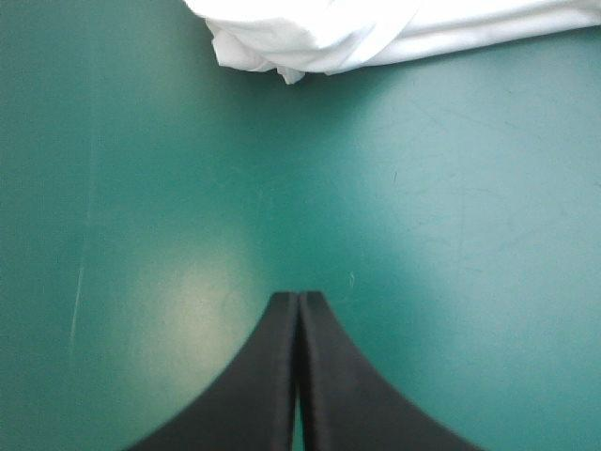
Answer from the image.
**I need the actual distance from the surface at (302, 85) to the surface at (335, 393), not the on-screen one. Report lengths in centimetres. Roughly is fine.**
26 centimeters

**Is the gap between the camera and the surface at (335, 393) smaller than 20 centimeters?**
yes

**Depth-wise, which is further back, the surface at (585, 180) or the surface at (334, 435)?**
the surface at (585, 180)

**Distance of the surface at (456, 199) from camera < 13 centimeters?**
no

**How far is the surface at (584, 297) from me, looking through this camera? Report lengths in centimetres. Roughly is fine.**
26 centimeters

**Pick the farther one: the surface at (20, 28) or the surface at (302, 85).**
the surface at (20, 28)

